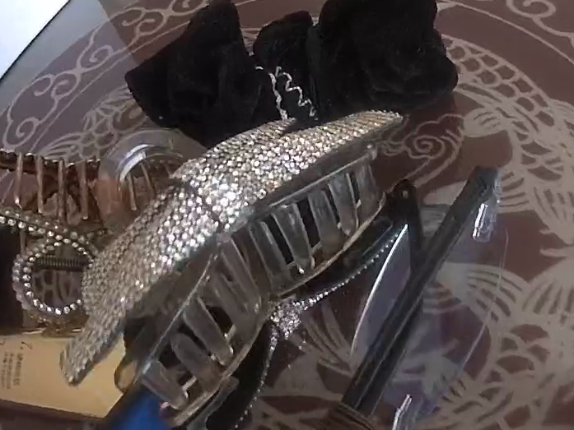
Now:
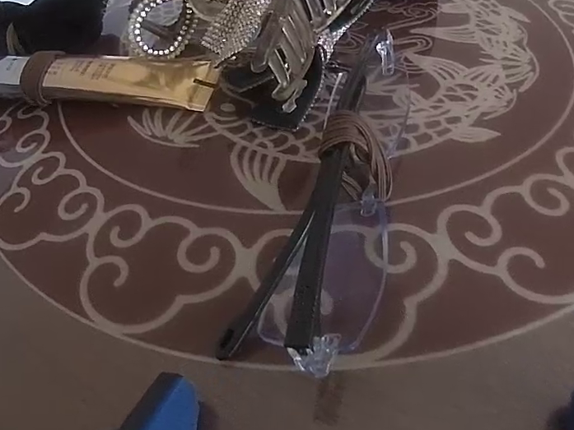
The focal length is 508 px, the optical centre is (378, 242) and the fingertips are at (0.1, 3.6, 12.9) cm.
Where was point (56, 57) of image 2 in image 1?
out of view
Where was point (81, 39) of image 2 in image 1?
out of view
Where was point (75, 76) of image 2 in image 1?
out of view
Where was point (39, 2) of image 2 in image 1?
out of view
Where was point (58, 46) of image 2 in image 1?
out of view
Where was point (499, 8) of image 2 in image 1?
[548, 107]
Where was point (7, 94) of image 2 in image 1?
out of view
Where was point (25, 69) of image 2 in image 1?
out of view
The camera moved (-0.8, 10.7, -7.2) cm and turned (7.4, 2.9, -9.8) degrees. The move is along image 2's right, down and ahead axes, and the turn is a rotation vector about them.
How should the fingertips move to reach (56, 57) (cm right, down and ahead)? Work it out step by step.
Match in image 1: out of view, so can't triangulate
Depth ≈ 18.3 cm
Right of the camera ≈ -14.5 cm
Down from the camera ≈ -8.3 cm
From the fingertips = (right, down, depth) - fingertips = (-14.5, -8.3, 18.3) - (0.1, 3.6, 12.9) = (-14.6, -11.9, 5.4) cm
Would closing now pinch that exact spot? no
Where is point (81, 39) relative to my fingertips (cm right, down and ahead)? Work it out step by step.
Match in image 1: out of view, so can't triangulate
Depth ≈ 20.4 cm
Right of the camera ≈ -14.7 cm
Down from the camera ≈ -10.0 cm
From the fingertips = (right, down, depth) - fingertips = (-14.7, -10.0, 20.4) - (0.1, 3.6, 12.9) = (-14.8, -13.6, 7.5) cm
Would closing now pinch that exact spot? no
